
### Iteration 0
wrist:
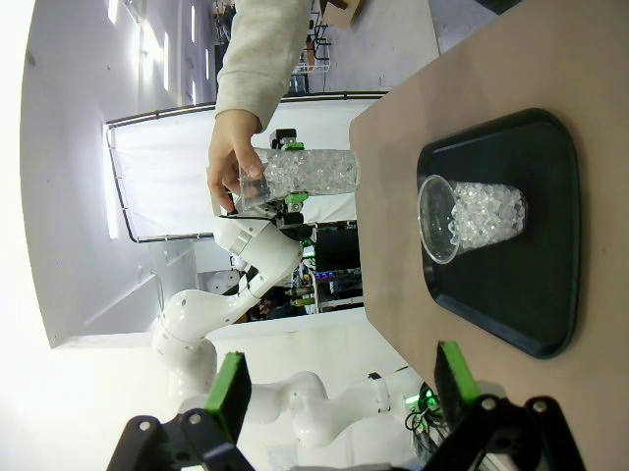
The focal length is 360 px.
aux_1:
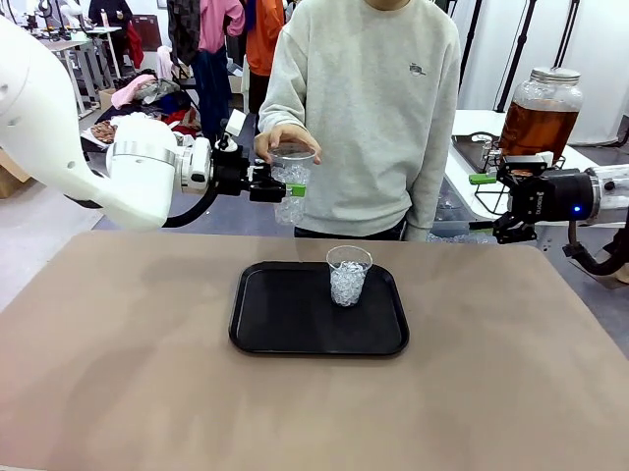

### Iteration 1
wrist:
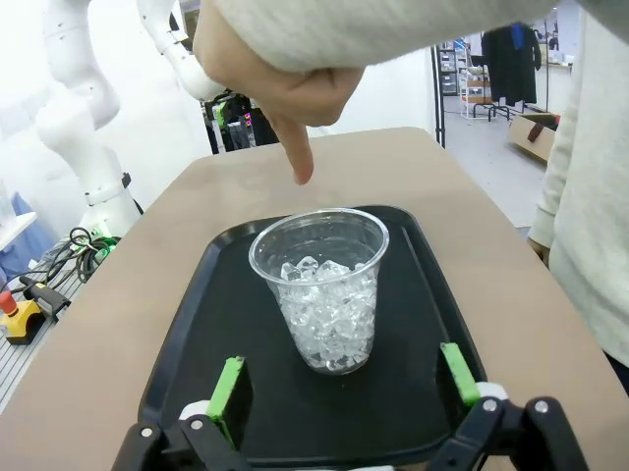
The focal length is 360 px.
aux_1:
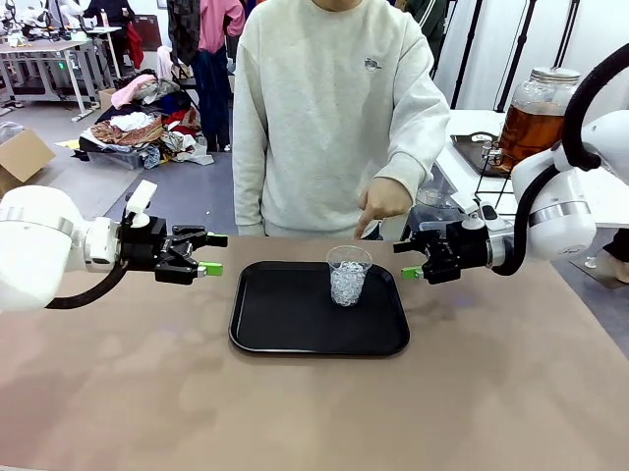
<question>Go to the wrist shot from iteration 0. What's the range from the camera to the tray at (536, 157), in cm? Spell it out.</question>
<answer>Thirty-four centimetres</answer>
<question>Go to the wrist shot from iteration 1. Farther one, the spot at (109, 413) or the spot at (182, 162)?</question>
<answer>The spot at (182, 162)</answer>
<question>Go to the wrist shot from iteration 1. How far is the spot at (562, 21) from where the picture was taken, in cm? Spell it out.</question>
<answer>Three hundred thirty-eight centimetres</answer>
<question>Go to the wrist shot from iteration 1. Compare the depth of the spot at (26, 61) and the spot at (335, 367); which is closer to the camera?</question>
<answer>The spot at (335, 367)</answer>
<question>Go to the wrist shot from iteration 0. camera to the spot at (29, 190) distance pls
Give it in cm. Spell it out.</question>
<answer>One hundred seventy centimetres</answer>
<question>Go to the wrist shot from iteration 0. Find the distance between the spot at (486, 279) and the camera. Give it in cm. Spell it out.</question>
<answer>Forty-nine centimetres</answer>
